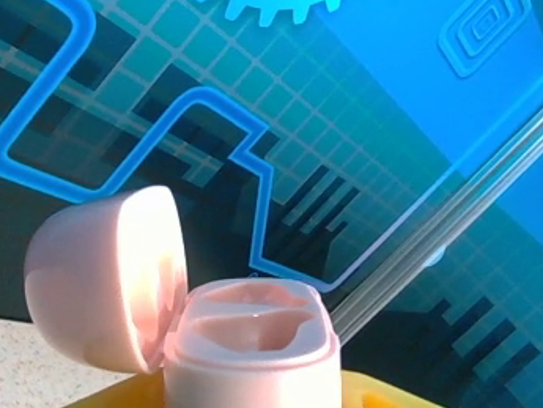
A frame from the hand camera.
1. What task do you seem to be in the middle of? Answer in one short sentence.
I seem to be handling a small open earbud case, perhaps to close its lid.
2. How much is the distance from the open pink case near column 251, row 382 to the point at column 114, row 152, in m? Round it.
Around 0.48 m, point to point.
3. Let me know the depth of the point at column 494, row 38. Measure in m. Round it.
The camera is 0.73 m from the point at column 494, row 38.
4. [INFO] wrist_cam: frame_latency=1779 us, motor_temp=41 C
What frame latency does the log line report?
1779 us
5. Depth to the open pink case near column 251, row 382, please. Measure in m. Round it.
It's roughly 0.06 m from the lens.
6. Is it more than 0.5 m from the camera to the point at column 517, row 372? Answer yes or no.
Yes.
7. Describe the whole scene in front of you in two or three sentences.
A pale pink case with its rounded lid flipped open sits at the bottom of the view, with yellow parts beside and below it. Behind it is a blue, teal and black printed surface with grid lines, a gear shape and a bright blue winding line. A clear, shiny rod or edge runs diagonally on the right, and a speckled pale surface shows at the lower left.
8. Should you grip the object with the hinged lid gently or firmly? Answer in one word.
Gently
